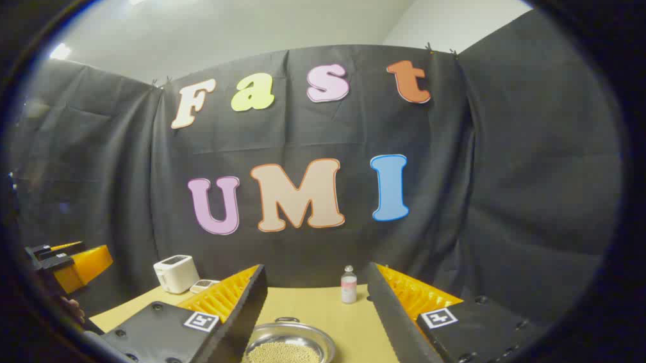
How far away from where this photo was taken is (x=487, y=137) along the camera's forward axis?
2.716 ft

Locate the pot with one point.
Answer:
[289,354]

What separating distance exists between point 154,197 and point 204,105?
648mm

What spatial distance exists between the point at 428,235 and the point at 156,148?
1564 millimetres

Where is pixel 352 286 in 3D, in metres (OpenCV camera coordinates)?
(0.119, 0.462, 0.699)

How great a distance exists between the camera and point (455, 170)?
2.991ft

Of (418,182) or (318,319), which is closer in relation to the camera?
(318,319)

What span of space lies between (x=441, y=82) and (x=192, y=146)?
4.725 feet

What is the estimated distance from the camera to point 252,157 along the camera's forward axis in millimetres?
878

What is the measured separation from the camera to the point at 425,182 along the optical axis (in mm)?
897

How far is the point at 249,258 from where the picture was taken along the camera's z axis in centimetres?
85.0

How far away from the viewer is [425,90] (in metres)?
0.94

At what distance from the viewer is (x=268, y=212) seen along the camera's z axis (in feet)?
2.83

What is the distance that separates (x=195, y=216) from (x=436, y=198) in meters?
1.16

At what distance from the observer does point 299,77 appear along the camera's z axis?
3.049ft

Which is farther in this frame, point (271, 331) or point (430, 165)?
point (430, 165)

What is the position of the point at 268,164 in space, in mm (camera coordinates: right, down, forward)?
(-238, -83, 881)

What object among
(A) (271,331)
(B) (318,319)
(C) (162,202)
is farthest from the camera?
(C) (162,202)
